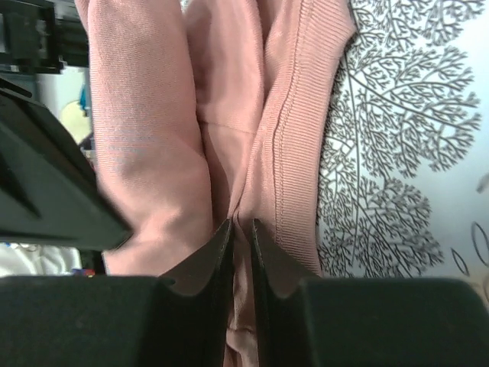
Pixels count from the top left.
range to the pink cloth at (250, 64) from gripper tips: 7.4 centimeters
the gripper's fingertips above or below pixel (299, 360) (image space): above
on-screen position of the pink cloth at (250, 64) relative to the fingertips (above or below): above
